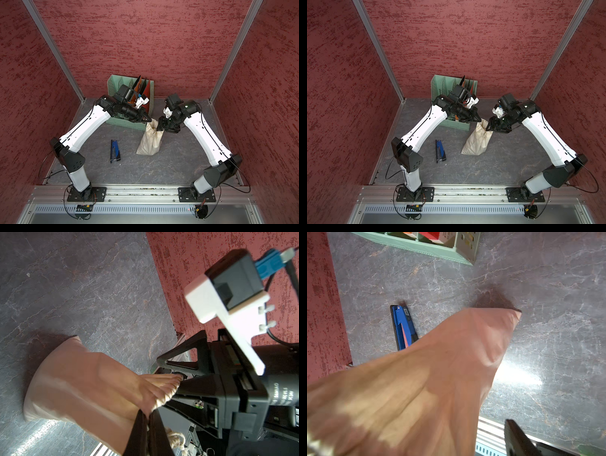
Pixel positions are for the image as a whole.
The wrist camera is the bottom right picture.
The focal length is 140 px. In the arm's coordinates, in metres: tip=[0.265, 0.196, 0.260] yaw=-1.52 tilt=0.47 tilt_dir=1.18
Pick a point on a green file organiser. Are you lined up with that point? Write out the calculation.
Green file organiser: pixel (420, 246)
Spot straight below the gripper: (477, 407)
Gap right in the picture: about -0.178 m
Gap up in the picture: about 0.186 m
Picture right, in the arm's axes = (cos(yaw), sin(yaw)) = (cos(-1.52), sin(-1.52)) = (0.051, -0.999)
Picture up, in the arm's axes = (-sin(yaw), cos(yaw)) = (0.999, 0.051)
Move = gap right * picture right + gap up * picture up = -0.178 * (0.051, -0.999) + 0.186 * (0.999, 0.051) = (0.177, 0.187) m
Target = tip + move = (0.265, 0.196) + (0.177, 0.187) = (0.442, 0.383) m
Distance to move = sqrt(0.177^2 + 0.187^2) = 0.257 m
Lined up (within 0.02 m)? 0.257 >= 0.02, so no
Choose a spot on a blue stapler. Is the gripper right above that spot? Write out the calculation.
Blue stapler: pixel (403, 326)
Spot straight below the gripper: (477, 407)
Gap right in the picture: about -0.303 m
Gap up in the picture: about 0.032 m
Picture right, in the arm's axes = (cos(yaw), sin(yaw)) = (cos(-1.52), sin(-1.52)) = (0.051, -0.999)
Picture up, in the arm's axes = (-sin(yaw), cos(yaw)) = (0.999, 0.051)
Move = gap right * picture right + gap up * picture up = -0.303 * (0.051, -0.999) + 0.032 * (0.999, 0.051) = (0.017, 0.304) m
Target = tip + move = (0.265, 0.196) + (0.017, 0.304) = (0.282, 0.500) m
Distance to move = sqrt(0.017^2 + 0.304^2) = 0.304 m
Lined up (within 0.02 m)? 0.304 >= 0.02, so no
